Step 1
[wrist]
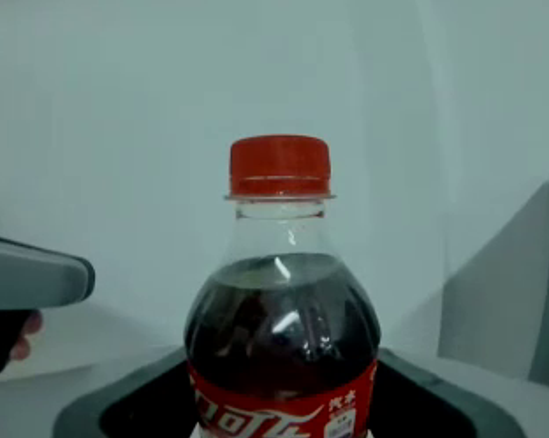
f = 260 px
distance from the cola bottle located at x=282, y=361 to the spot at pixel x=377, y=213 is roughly 47.1 cm
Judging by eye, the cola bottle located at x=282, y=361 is 5.9 cm from the camera.
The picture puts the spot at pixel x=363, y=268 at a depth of 51.1 cm.
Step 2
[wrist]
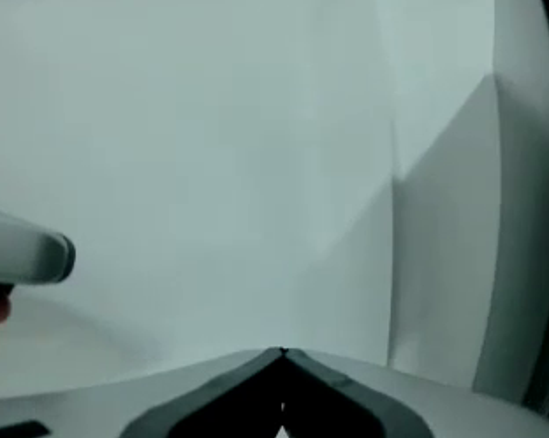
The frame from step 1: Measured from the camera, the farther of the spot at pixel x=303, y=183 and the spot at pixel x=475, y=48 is the spot at pixel x=475, y=48.
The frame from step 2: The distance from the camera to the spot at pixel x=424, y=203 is 44.0 cm.
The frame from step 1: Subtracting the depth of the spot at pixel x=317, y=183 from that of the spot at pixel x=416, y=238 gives 36.3 cm.
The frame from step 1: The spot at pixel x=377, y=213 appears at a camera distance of 48.5 cm.
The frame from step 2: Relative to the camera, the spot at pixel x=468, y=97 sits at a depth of 36.3 cm.
